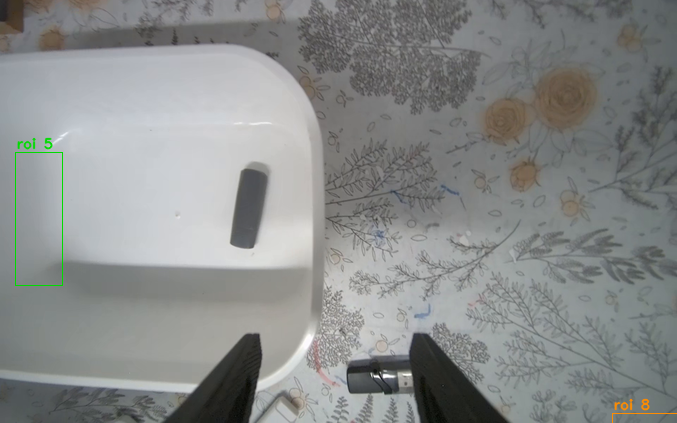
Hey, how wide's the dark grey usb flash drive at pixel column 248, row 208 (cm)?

2.1 centimetres

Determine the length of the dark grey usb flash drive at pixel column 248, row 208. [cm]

5.5 centimetres

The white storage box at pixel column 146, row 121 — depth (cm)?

18.3 centimetres

